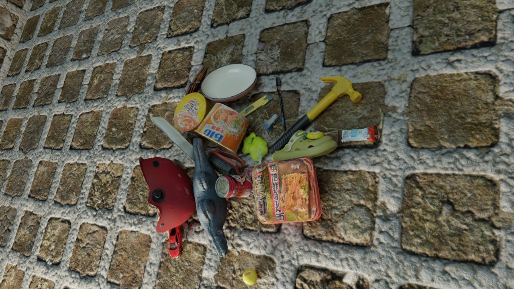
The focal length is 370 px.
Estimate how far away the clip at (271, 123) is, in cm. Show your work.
Edges: (265, 128), (278, 116)
Physical size across the line of sight ~ 5.6 cm
Size in pixels = sqrt((278 - 265)**2 + (128 - 116)**2) = 18 px
Distance = focal length * physical size / size in pixels = 370 * 5.6 / 18 = 115.1 cm
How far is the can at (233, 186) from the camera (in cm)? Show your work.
Edges: (215, 187), (252, 186)
Physical size across the line of sight ~ 10.8 cm
Size in pixels = sqrt((252 - 215)**2 + (187 - 186)**2) = 37 px
Distance = focal length * physical size / size in pixels = 370 * 10.8 / 37 = 108.0 cm
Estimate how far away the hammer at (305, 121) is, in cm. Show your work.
Edges: (268, 151), (361, 94)
Physical size across the line of sight ~ 31.0 cm
Size in pixels = sqrt((361 - 268)**2 + (151 - 94)**2) = 109 px
Distance = focal length * physical size / size in pixels = 370 * 31.0 / 109 = 105.2 cm
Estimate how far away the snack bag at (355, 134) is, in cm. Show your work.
Edges: (337, 136), (378, 133)
Physical size across the line of sight ~ 10.5 cm
Size in pixels = sqrt((378 - 337)**2 + (136 - 133)**2) = 41 px
Distance = focal length * physical size / size in pixels = 370 * 10.5 / 41 = 94.8 cm
